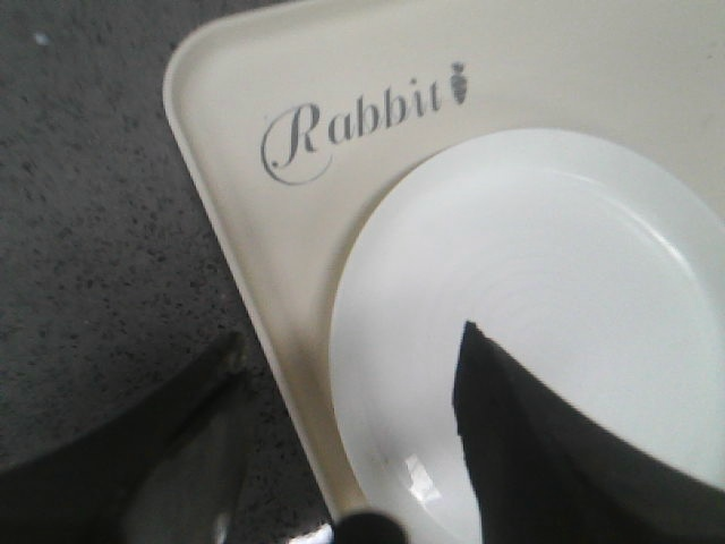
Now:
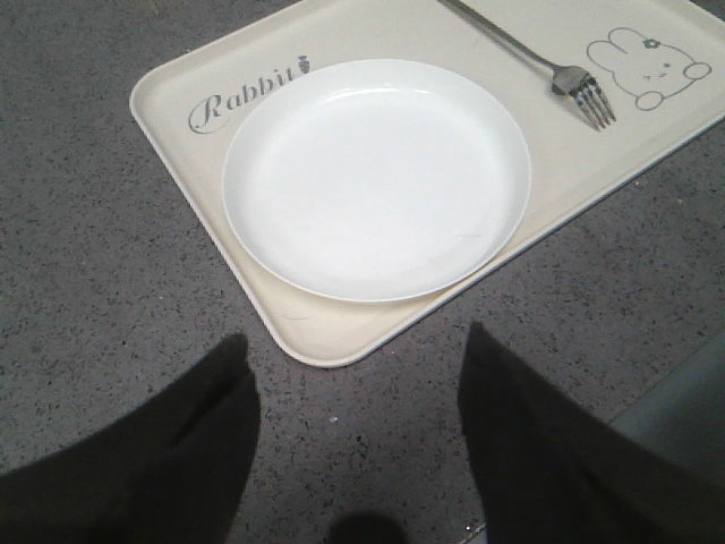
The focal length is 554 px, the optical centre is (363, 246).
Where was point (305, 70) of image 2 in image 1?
[459, 96]
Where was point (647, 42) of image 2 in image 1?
out of view
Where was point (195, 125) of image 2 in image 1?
[272, 160]
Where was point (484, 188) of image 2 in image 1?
[700, 410]
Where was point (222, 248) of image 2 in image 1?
[318, 464]
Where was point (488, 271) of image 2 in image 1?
out of view
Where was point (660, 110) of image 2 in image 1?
out of view
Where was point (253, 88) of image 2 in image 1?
[373, 109]
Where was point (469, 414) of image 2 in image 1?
on the gripper
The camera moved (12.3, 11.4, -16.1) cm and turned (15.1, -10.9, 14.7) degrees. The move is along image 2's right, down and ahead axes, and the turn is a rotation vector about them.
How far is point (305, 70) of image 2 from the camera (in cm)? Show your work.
In image 1: (459, 96)
Lens distortion: small
Without the rotation = (459, 96) rotated by (-15.1, 10.9, -14.7) degrees = (542, 208)
Disparity in x = 542 - 305 = 237 px
Pixels from centre = 542 - 363 = 179 px
Depth = (focal length * move right - pixels from centre * move ahead) / disparity = (554 * 12.3 - 179 * (-16.1)) / 237 = (6814.2 - (-2881.9)) / 237 = 9696.1 / 237 = 40.9 cm
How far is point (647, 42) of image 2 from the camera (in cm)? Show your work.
In image 1: out of view, so can't triangulate
Estimated depth ≈ 40.2 cm
